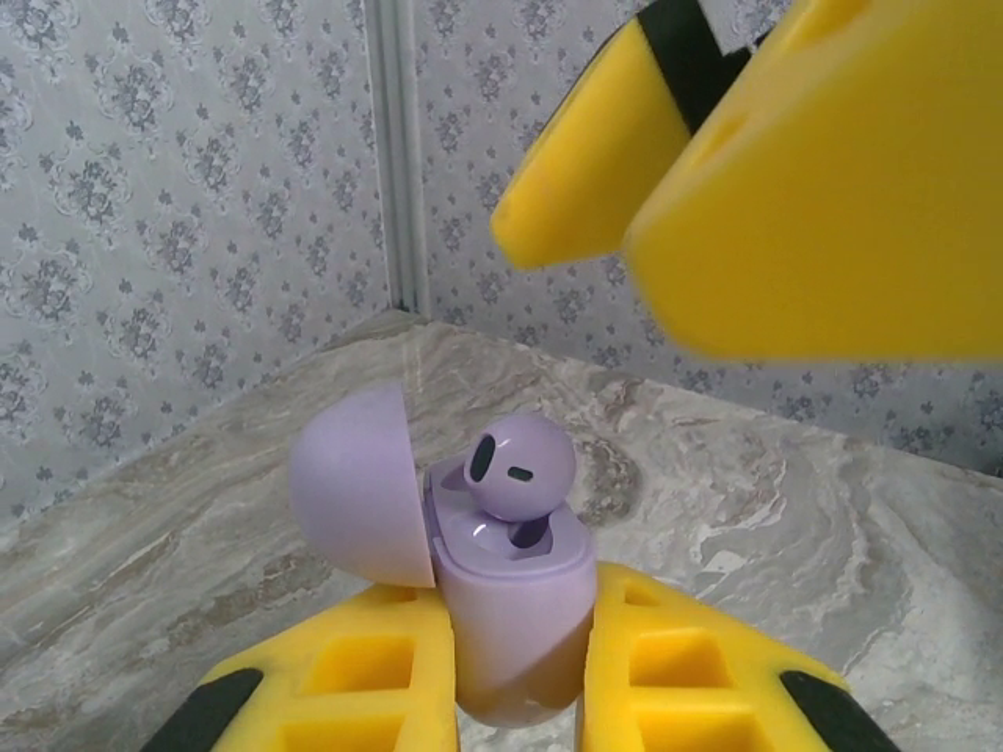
Measured from the camera, the earbud near (521,462) is 8 centimetres away.
The camera's distance to the lilac charging case near (513,580) comes out to 7 centimetres.
